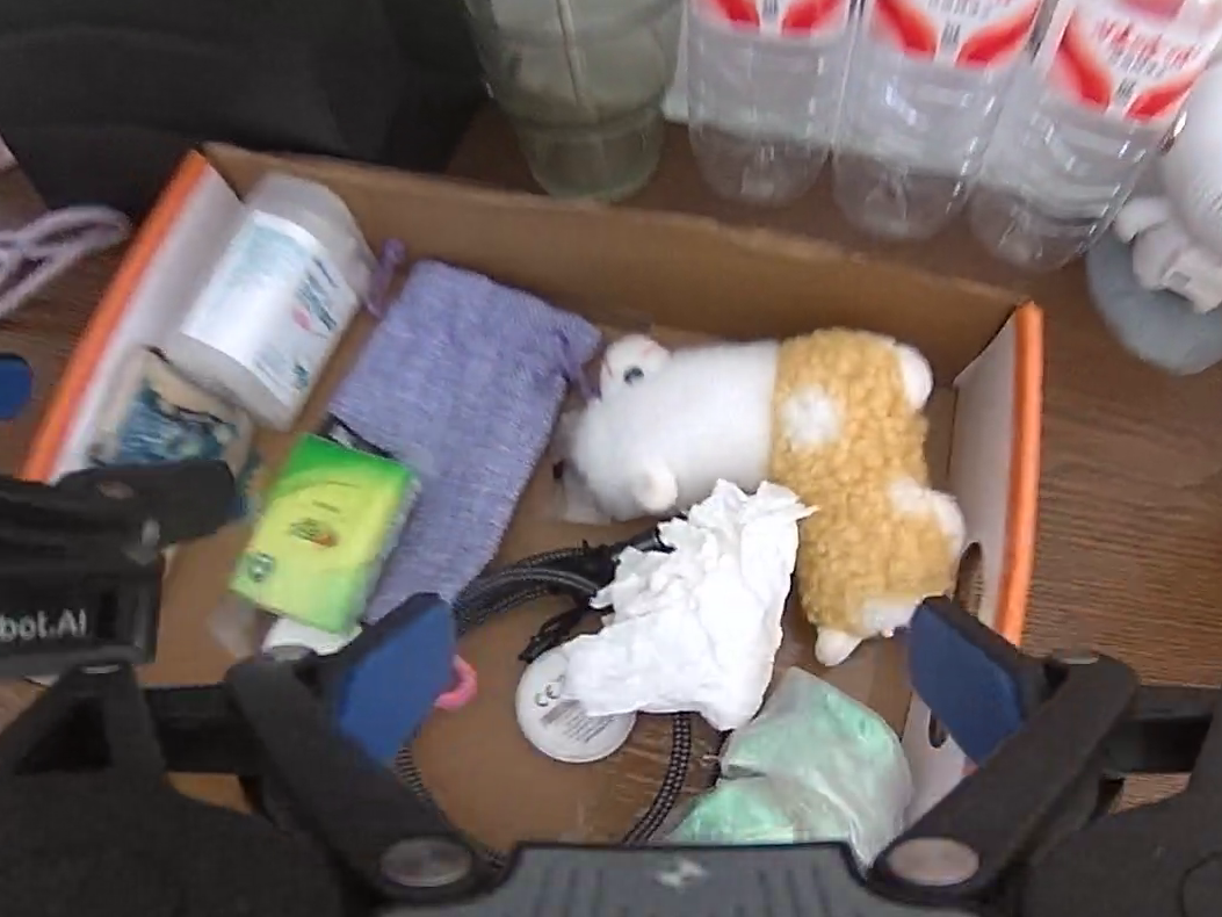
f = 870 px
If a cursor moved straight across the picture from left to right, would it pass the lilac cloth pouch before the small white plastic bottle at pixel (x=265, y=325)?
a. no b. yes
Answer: a
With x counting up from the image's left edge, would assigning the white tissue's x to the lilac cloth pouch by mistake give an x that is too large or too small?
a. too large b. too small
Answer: a
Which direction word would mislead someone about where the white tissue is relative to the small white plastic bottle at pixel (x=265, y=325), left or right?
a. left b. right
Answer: a
